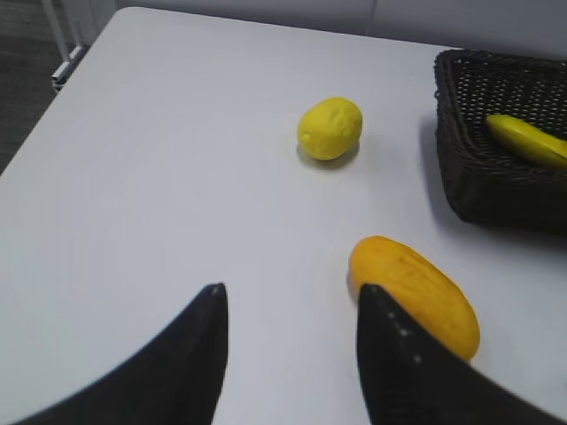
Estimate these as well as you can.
The spot at pixel [287, 28] and the basket at [492, 186]: which one is nearer to the camera?
Answer: the basket at [492, 186]
Which has the larger distance to the camera, the banana at [529, 142] or the spot at pixel [16, 95]?
Answer: the spot at pixel [16, 95]
90 cm: is the spot at pixel [225, 258] farther than that from the camera?
Answer: no
How far away from the viewer does the spot at pixel [424, 248] sit?
Answer: about 42 cm
